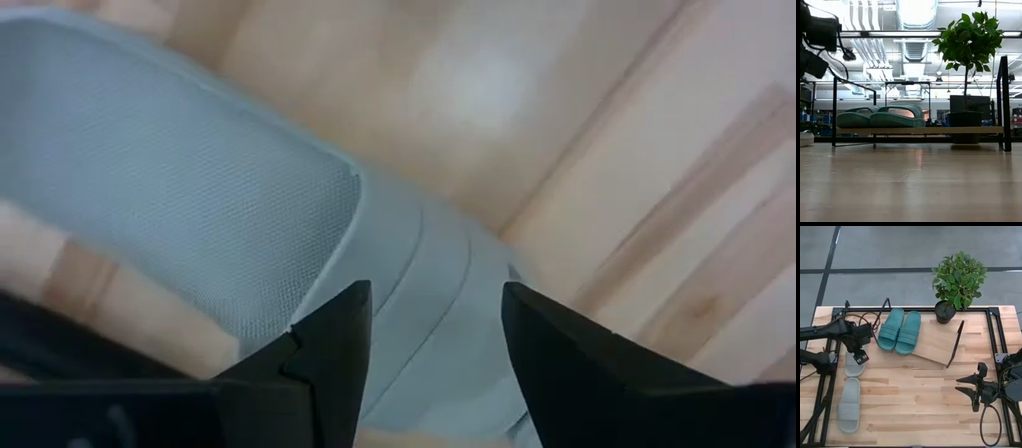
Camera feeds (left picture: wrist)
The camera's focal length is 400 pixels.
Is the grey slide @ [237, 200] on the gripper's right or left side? The grey slide @ [237, 200] lies to the gripper's left.
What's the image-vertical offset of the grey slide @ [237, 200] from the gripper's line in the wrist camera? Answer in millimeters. Relative to where the jaws point in the wrist view, the grey slide @ [237, 200] is 11mm up.
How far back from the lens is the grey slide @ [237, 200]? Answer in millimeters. The camera's distance to the grey slide @ [237, 200] comes out to 158mm.
